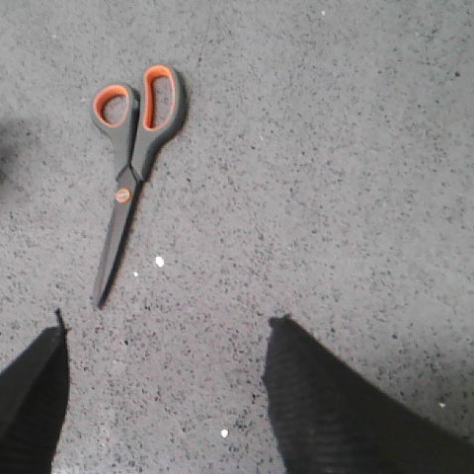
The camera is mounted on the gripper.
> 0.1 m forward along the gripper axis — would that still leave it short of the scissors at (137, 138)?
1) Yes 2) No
1
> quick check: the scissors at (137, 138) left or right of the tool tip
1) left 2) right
1
